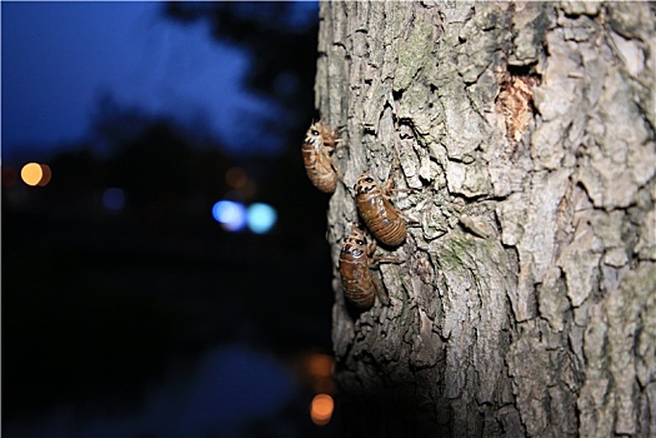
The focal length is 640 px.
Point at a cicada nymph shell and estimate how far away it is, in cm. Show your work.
Location: (360, 272)
Edges: (352, 227), (367, 308)
Span in the image = √((367 - 352)² + (308 - 227)²) = 82 px
Actual span ≈ 3.1 cm
Depth = focal length · actual span / span in the image = 640 · 3.1 / 82 = 24.2 cm
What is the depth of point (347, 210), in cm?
25.9
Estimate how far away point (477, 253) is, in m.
0.207
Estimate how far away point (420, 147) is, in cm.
21.8
